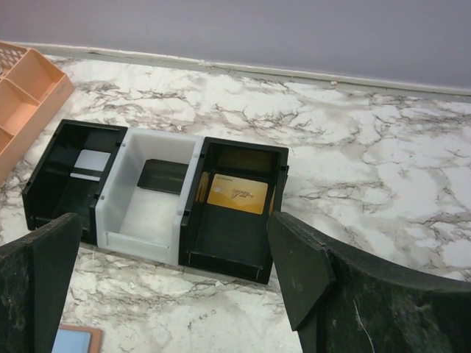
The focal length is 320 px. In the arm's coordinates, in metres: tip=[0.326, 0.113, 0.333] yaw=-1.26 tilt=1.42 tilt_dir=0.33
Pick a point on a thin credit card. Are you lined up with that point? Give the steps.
Thin credit card: pixel (238, 194)
Where the gripper would land if lowered straight down: (214, 316)
Error right in the picture ≈ 0.046 m
Error up in the picture ≈ 0.174 m
Picture right, in the arm's axes = (cos(yaw), sin(yaw)) = (cos(-1.26), sin(-1.26)) = (0.306, -0.952)
Picture up, in the arm's axes = (-sin(yaw), cos(yaw)) = (0.952, 0.306)
Move = error right * picture right + error up * picture up = 0.046 * (0.306, -0.952) + 0.174 * (0.952, 0.306) = (0.180, 0.009) m
Goal = tip + move = (0.326, 0.113) + (0.180, 0.009) = (0.506, 0.122) m
Distance to move = sqrt(0.180^2 + 0.009^2) = 0.180 m
Lined up (within 0.02 m)? 0.180 >= 0.02, so no
